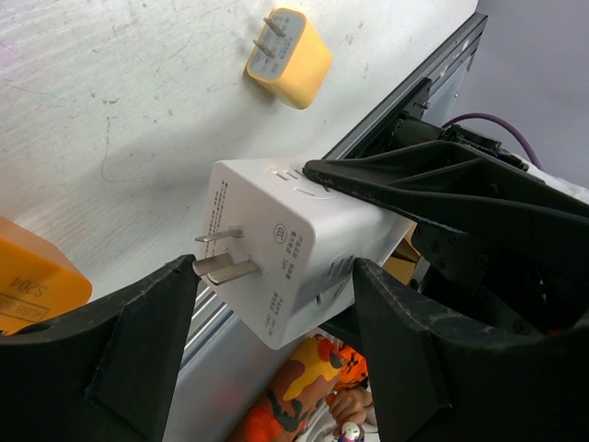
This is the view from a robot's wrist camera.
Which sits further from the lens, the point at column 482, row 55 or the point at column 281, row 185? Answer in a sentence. From the camera's viewpoint, the farther of the point at column 281, row 185 and the point at column 482, row 55 is the point at column 482, row 55.
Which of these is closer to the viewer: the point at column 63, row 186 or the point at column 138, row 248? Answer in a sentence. Of the two, the point at column 63, row 186 and the point at column 138, row 248, the one nearest the camera is the point at column 63, row 186.
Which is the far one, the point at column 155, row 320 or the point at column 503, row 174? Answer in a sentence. In terms of distance to the camera, between the point at column 155, row 320 and the point at column 503, row 174 the larger belongs to the point at column 503, row 174.
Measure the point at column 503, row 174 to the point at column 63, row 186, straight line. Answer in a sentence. The point at column 503, row 174 and the point at column 63, row 186 sit about 190 millimeters from each other.
